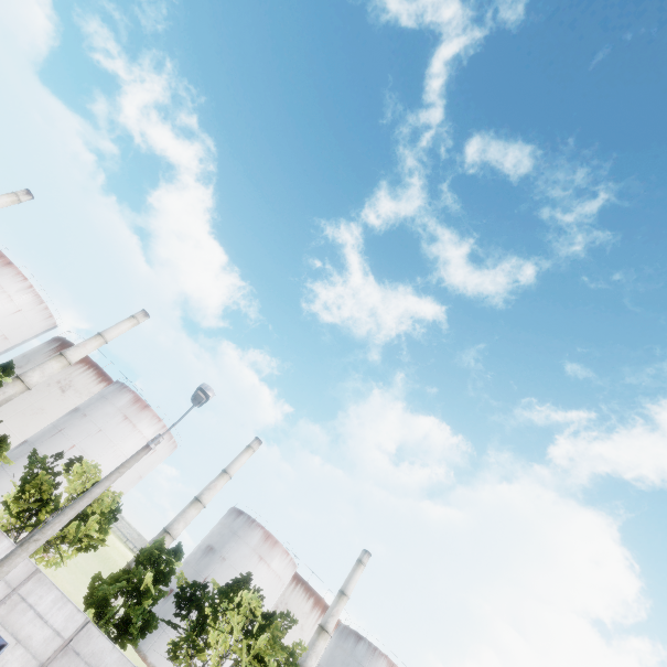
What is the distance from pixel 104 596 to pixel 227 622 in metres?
7.21

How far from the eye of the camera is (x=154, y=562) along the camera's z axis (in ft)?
69.4

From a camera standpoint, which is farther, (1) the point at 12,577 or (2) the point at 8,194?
(2) the point at 8,194

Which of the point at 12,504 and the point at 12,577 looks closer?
the point at 12,577

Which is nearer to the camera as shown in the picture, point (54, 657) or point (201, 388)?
point (201, 388)

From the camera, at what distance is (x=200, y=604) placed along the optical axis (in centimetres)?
2137

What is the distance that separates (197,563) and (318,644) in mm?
18760

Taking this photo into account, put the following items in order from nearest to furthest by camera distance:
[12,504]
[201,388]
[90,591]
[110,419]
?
[201,388] → [12,504] → [90,591] → [110,419]

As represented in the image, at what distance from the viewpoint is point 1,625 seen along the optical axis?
14051 mm

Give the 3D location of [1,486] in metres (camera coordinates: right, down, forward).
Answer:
(-34.89, 16.26, 37.08)

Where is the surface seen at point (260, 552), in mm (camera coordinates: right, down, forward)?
(-9532, 28814, 45524)

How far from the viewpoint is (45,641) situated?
47.3 feet

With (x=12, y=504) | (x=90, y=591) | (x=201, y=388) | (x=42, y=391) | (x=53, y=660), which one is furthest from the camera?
(x=42, y=391)

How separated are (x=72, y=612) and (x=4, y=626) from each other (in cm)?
220

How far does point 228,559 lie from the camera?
146 ft

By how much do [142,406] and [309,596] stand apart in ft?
207

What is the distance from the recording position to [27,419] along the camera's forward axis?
69200 millimetres

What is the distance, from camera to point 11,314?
4541 centimetres

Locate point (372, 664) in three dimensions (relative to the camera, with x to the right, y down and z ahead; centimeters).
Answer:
(523, 4543, 4724)

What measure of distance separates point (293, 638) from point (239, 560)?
154ft

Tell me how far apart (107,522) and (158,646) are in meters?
30.5

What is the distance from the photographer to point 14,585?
14.7m

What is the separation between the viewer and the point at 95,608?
715 inches
